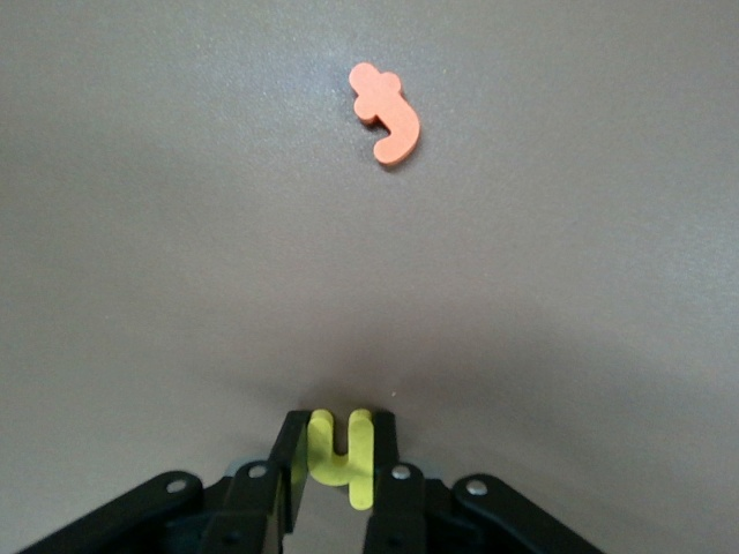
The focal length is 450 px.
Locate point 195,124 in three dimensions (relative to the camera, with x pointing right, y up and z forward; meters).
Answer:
(-0.060, 0.053, 0.152)

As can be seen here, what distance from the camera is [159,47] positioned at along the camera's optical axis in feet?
0.494

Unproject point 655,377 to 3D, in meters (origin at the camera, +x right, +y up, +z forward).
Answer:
(0.095, -0.033, 0.148)

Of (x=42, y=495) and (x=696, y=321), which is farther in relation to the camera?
(x=42, y=495)

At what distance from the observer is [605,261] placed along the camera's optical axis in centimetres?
14.6

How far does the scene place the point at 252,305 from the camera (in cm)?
15.7

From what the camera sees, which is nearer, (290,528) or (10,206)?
(290,528)

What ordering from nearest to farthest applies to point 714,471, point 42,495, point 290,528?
point 290,528
point 714,471
point 42,495

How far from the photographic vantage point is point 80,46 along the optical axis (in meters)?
0.153

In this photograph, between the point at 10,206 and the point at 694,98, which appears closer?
the point at 694,98

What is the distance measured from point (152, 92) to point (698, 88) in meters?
0.178

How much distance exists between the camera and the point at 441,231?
0.149 meters

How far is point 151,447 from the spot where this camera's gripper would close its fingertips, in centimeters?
7.1

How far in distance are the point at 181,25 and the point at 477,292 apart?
0.134m

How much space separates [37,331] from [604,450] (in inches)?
8.20

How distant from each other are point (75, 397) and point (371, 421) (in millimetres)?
112

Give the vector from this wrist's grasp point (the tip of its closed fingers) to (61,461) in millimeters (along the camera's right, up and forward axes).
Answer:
(-108, -10, 5)

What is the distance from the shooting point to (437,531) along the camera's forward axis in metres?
0.106

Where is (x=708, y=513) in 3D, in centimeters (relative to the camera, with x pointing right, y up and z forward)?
(11.5, -8.0, 15.1)

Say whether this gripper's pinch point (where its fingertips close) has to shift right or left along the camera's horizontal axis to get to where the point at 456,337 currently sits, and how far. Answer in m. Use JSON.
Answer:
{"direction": "right", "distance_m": 0.040}

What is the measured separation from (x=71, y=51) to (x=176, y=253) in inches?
3.07

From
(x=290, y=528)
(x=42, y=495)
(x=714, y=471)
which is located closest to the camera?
(x=290, y=528)

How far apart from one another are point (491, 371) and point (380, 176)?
7.6cm

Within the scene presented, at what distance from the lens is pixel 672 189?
5.60 inches

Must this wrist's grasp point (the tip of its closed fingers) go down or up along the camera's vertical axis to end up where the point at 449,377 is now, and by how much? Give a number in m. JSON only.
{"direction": "up", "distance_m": 0.026}

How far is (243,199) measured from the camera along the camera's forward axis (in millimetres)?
153

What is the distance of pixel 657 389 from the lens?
149 mm
